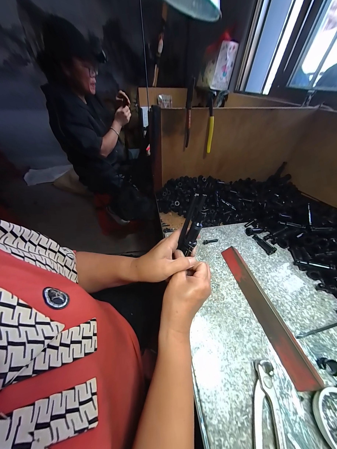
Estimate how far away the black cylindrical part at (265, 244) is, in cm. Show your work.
Edge pixels: (252, 236), (274, 253)
Physical size parallel to the image plane ≈ 7.9 cm
Apparent size = √((274 - 252)² + (253 - 236)²) = 28 px
Focal length ≈ 140 px
Depth = focal length · physical size / apparent size = 140 · 7.9 / 28 = 39.5 cm
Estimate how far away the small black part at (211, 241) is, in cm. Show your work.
Edge pixels: (202, 243), (218, 239)
Physical size parallel to the image plane ≈ 4.8 cm
Apparent size = √((218 - 202)² + (243 - 239)²) = 16 px
Depth = focal length · physical size / apparent size = 140 · 4.8 / 16 = 42.0 cm
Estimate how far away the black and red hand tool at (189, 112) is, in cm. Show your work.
Edge pixels: (191, 77), (185, 147)
Physical size parallel to the image plane ≈ 21.5 cm
Apparent size = √((191 - 185)² + (147 - 77)²) = 70 px
Depth = focal length · physical size / apparent size = 140 · 21.5 / 70 = 43.0 cm
